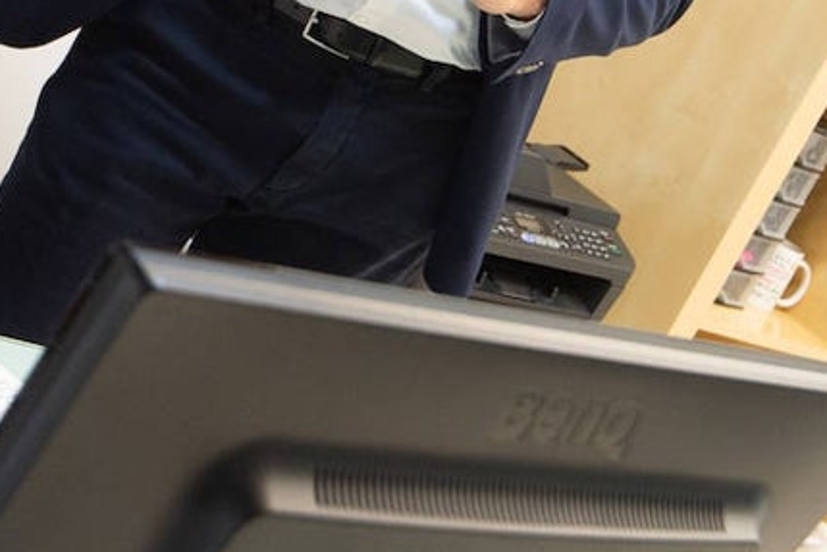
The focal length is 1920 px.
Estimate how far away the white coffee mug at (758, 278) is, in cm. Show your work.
Opposite edges: (722, 285), (810, 285)
Actual size ≈ 15.2 cm
Apparent size = 810 - 722 = 88 px
Depth = focal length * actual size / apparent size = 1920 * 15.2 / 88 = 331.6 cm
